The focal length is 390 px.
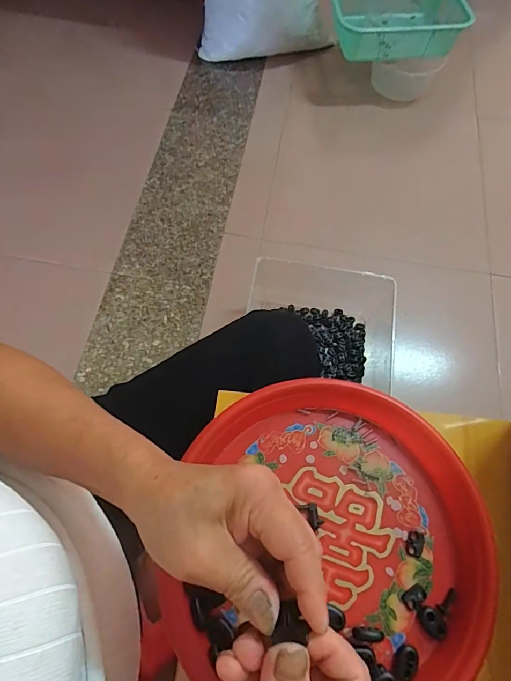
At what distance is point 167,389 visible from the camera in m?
0.455

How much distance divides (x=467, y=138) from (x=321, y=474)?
1.455 metres

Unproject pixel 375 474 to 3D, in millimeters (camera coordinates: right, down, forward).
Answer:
(99, 111, 319)

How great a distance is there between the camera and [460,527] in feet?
0.964

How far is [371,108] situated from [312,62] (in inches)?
11.35

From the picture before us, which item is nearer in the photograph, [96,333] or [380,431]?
[380,431]

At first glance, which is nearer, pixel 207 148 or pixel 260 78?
pixel 207 148

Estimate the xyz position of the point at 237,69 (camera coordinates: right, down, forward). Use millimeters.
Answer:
(-62, -981, 1463)

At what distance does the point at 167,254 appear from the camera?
104.1 cm

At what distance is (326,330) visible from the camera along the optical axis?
946mm

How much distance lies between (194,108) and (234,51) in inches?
12.75

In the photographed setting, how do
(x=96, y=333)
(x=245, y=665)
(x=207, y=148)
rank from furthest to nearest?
(x=207, y=148) → (x=96, y=333) → (x=245, y=665)

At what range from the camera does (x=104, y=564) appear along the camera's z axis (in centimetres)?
30.2

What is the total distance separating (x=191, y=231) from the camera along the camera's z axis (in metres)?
1.079

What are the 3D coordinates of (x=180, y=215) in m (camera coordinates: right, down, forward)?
(-0.203, -0.342, 1.098)

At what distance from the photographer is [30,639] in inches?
6.88

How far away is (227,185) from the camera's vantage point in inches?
45.93

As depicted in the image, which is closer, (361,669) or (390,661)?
(361,669)

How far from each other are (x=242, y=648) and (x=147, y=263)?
94.6 cm

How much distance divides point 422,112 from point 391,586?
1547mm

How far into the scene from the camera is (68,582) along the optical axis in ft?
0.677

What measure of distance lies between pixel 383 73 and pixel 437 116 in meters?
0.236

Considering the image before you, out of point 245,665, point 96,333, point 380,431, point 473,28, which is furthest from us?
point 473,28
